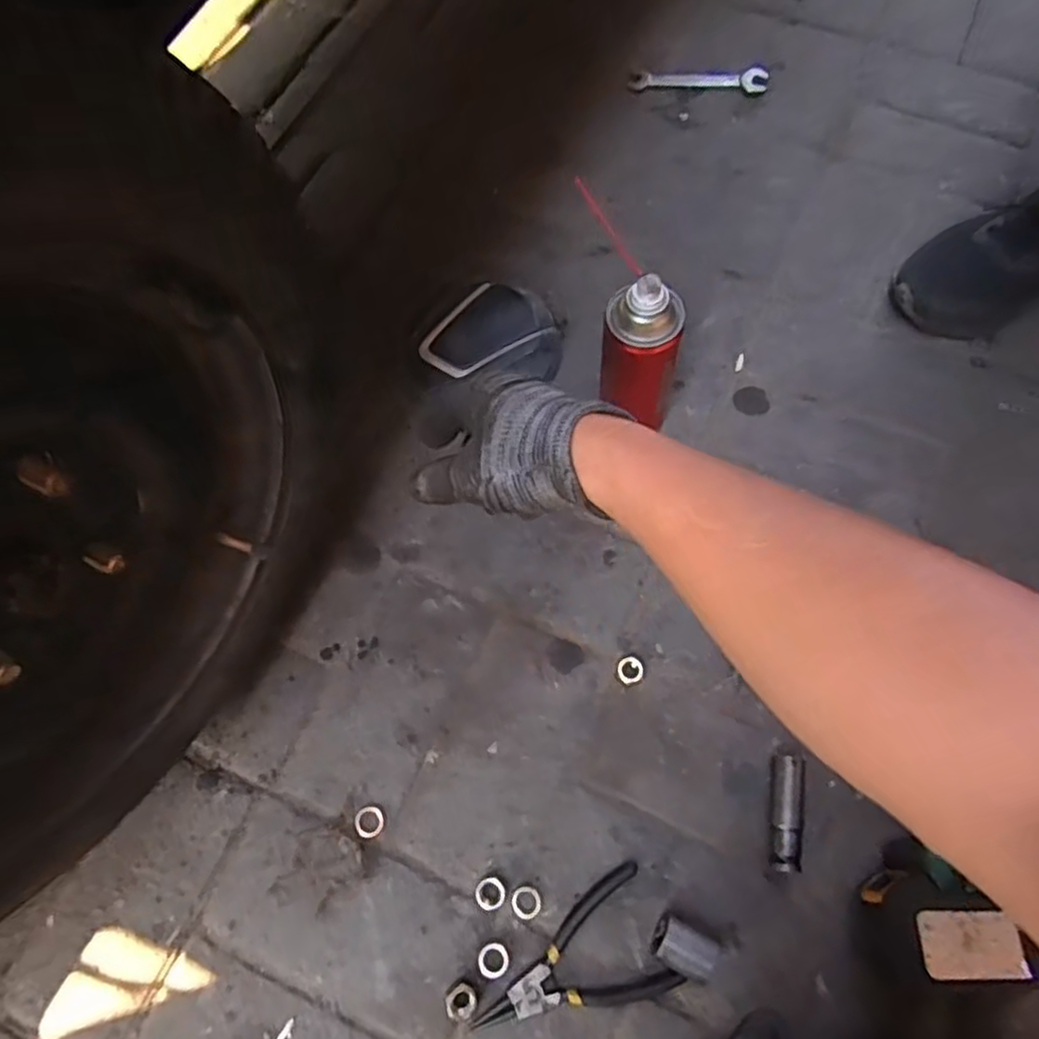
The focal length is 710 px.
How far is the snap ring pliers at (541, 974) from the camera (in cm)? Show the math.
Edges: (635, 862), (470, 1028)
Actual span across the line of sight ≈ 16.2 cm
Span in pixels = √((635 - 470)² + (1028 - 862)²) = 234 px
Depth = focal length × actual span / span in pixels = 710 × 16.2 / 234 = 49.2 cm
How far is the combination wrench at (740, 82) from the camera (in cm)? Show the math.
Edges: (629, 80), (769, 80)
Actual span across the line of sight ≈ 15.9 cm
Span in pixels = 769 - 629 = 140 px
Depth = focal length × actual span / span in pixels = 710 × 15.9 / 140 = 80.6 cm
